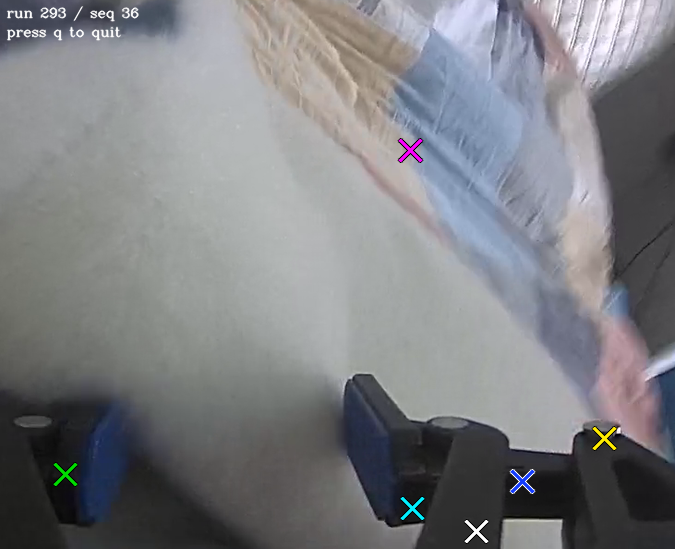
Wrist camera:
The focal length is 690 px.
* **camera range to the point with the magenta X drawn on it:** 24.6 inches
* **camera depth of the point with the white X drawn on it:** 3.0 inches
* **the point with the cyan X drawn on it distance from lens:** 4.4 inches
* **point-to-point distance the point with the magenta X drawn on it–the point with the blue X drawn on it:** 21.4 inches
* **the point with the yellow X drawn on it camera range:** 3.9 inches
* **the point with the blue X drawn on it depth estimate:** 3.9 inches
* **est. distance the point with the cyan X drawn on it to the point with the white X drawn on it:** 1.4 inches
